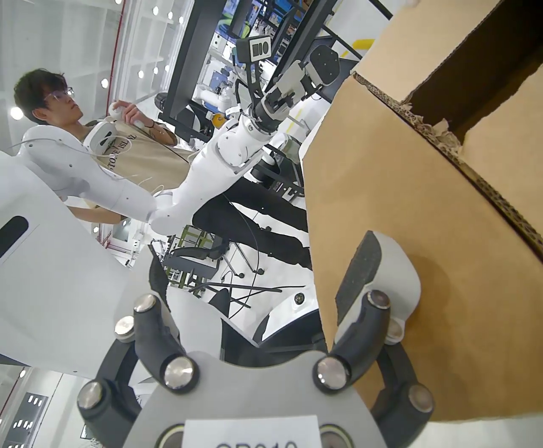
Need to know if the spot at pixel column 379, row 313 is further from the camera than the spot at pixel column 46, row 232. (yes/no)

no

What's the z-distance of the spot at pixel column 94, row 148 from the camera? [millimetres]

802 millimetres

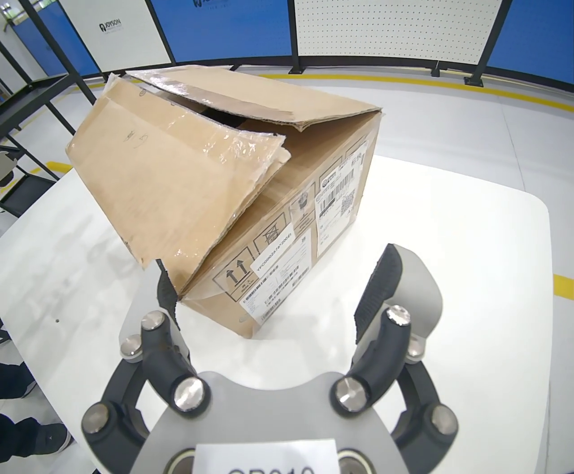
Need to know if the spot at pixel column 227, row 53 is further from the camera than the spot at pixel column 507, row 319. (yes/no)

yes

What's the z-distance of the spot at pixel column 472, row 429 from the camera? [millimetres]

188 millimetres

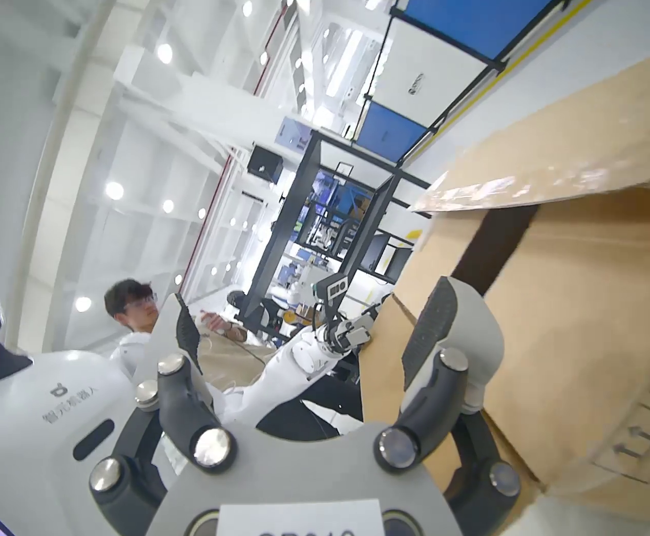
Need to know if the spot at pixel column 486, row 86 is further from the camera than the spot at pixel column 525, row 423. (yes/no)

yes

What's the z-distance of the spot at pixel column 70, row 355 from the camera? [millimetres]

379 millimetres

